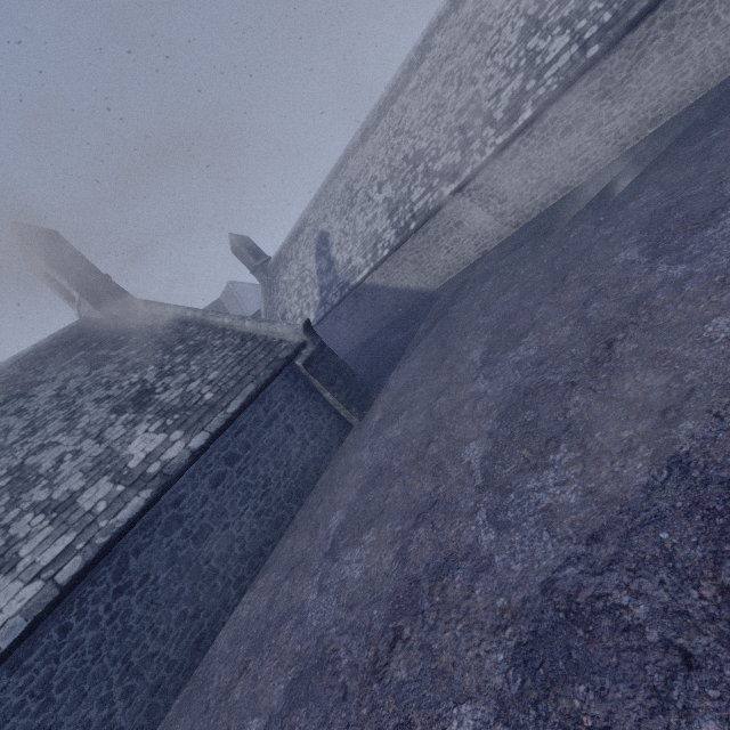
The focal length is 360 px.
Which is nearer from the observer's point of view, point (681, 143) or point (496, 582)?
point (496, 582)

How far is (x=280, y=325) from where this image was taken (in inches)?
445

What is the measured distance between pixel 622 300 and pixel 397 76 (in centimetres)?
1910

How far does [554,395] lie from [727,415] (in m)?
2.03

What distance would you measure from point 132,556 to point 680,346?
9425 millimetres

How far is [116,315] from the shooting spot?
13.5m

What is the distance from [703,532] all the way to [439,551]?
2669 mm

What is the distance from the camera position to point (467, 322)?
10602 mm

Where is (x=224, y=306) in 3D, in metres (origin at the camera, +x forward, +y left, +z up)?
(40.94, 15.80, 6.59)

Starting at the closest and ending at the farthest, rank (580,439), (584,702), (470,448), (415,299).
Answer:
(584,702)
(580,439)
(470,448)
(415,299)

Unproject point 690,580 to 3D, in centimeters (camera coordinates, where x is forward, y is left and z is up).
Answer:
(258, -231, -152)

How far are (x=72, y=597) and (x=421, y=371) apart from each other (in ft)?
28.5

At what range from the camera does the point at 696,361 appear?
3904mm

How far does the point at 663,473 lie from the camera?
327 centimetres

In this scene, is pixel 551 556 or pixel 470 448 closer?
pixel 551 556

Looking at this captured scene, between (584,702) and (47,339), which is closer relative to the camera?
(584,702)

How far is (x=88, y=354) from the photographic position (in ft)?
38.4

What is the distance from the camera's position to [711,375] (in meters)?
3.65

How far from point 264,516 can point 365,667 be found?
519 centimetres

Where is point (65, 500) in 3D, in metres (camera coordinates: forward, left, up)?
(7.56, 6.20, -2.80)

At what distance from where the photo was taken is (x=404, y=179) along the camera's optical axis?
17406 mm

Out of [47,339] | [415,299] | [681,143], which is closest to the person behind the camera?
[681,143]

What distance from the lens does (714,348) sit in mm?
3855
